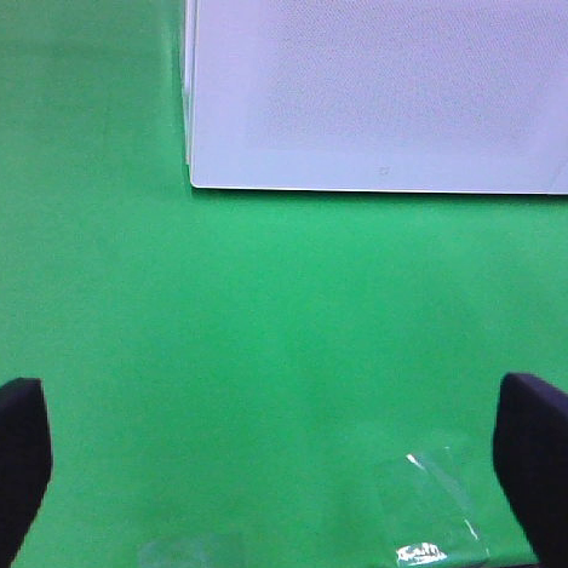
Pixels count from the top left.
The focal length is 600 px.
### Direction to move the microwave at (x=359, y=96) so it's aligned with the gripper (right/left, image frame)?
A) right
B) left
B

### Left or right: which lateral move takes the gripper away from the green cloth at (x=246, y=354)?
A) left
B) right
B

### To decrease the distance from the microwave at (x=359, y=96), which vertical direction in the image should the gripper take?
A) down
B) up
B

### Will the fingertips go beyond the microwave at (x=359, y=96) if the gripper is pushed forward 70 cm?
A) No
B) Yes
B

